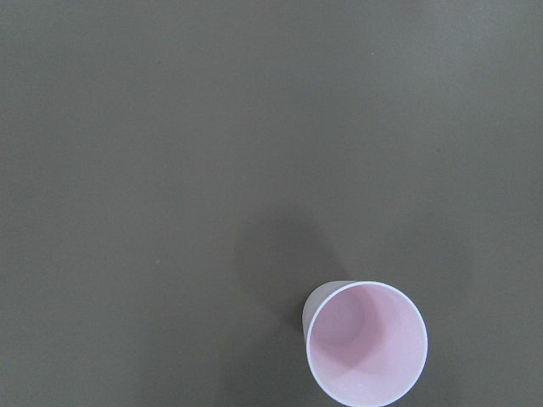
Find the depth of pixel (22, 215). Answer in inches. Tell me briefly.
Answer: 12.2in.
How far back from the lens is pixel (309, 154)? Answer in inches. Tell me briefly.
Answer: Estimated at 13.0in.
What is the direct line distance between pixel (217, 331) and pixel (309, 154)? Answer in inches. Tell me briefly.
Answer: Roughly 6.4in in a straight line.
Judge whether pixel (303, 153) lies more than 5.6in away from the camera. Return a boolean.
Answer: True
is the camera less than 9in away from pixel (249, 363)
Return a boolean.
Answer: False
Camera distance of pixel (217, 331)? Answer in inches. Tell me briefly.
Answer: The camera is 12.4in from pixel (217, 331).
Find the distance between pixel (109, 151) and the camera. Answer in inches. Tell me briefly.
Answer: I'd say 12.5in.
